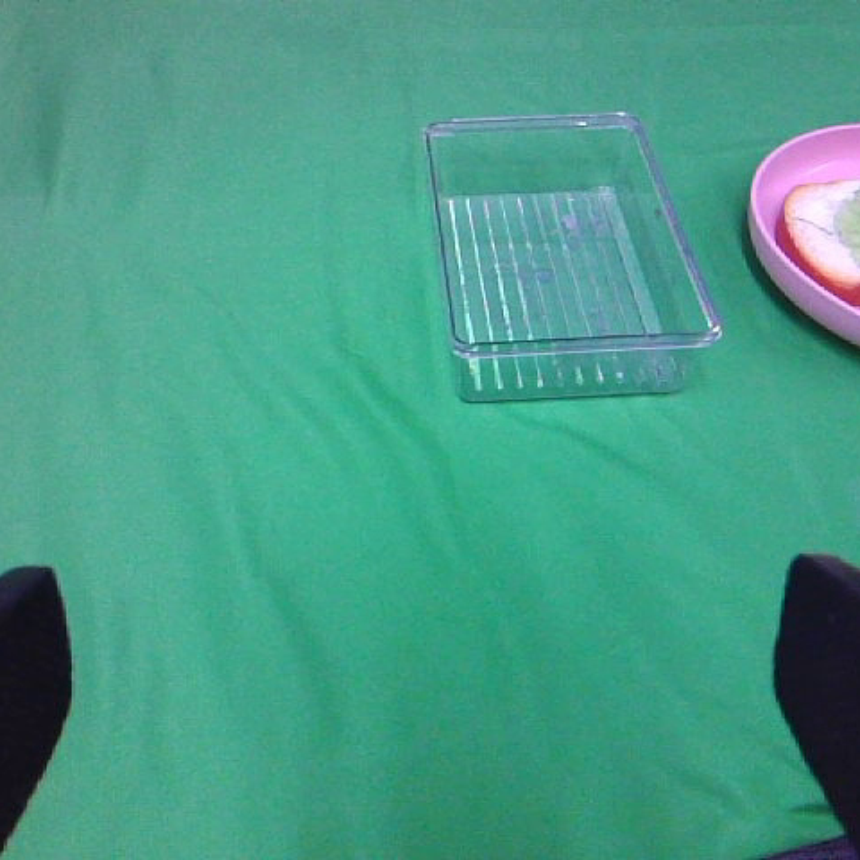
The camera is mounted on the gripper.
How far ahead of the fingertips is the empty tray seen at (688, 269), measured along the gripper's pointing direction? ~35.3 centimeters
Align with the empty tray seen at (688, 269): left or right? right
